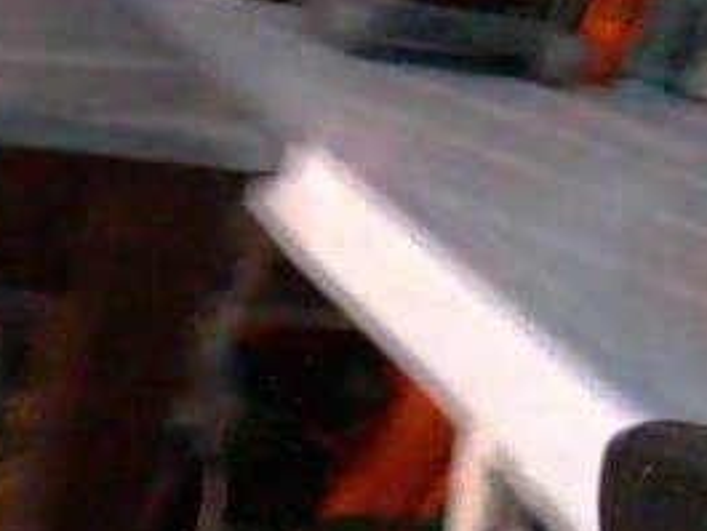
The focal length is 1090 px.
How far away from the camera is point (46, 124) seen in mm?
425

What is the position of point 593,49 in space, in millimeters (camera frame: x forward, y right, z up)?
(825, 166, 151)

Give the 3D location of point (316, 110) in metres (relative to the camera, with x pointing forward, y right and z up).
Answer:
(0.546, -0.020, 0.075)

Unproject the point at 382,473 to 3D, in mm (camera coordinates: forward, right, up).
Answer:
(1048, 27, -200)

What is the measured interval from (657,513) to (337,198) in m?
0.359

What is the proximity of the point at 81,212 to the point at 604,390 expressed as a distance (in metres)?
0.230

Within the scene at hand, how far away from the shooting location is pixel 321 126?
522 millimetres

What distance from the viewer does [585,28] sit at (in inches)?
32.53

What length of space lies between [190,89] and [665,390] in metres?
0.261

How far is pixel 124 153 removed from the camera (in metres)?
0.444

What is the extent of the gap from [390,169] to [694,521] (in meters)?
0.401

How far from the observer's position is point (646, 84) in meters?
0.882

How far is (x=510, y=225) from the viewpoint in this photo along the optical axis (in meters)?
0.461

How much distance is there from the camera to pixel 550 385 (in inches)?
13.23

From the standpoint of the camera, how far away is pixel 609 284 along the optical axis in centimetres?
43.2

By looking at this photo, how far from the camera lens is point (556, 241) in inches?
18.09
